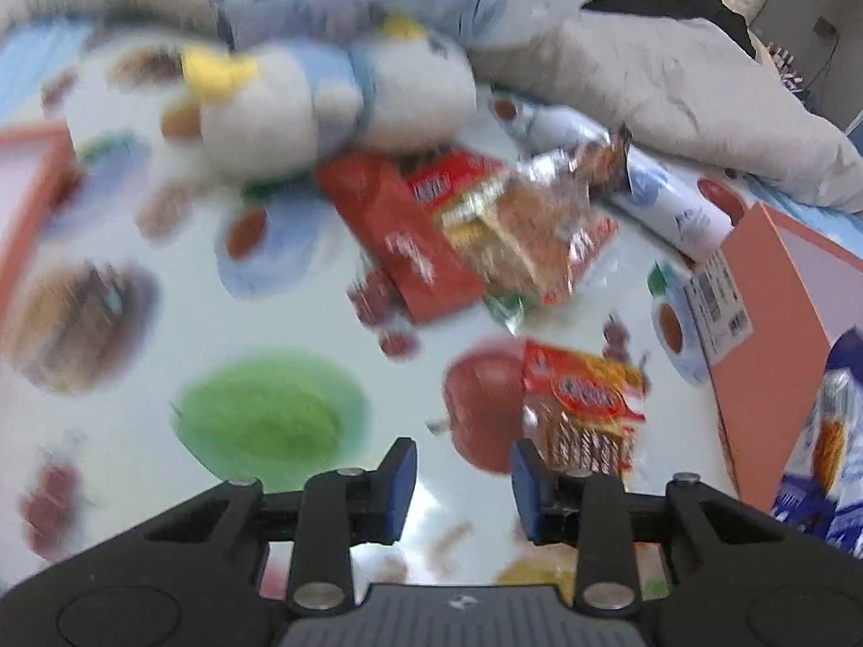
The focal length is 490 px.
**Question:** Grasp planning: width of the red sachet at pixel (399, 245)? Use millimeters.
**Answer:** ~49 mm

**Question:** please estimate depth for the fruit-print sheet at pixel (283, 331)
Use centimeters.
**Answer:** ~27.7 cm

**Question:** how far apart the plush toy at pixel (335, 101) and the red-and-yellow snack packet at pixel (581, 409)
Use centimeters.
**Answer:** ~25.8 cm

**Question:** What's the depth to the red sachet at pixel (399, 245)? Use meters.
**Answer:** ~0.319 m

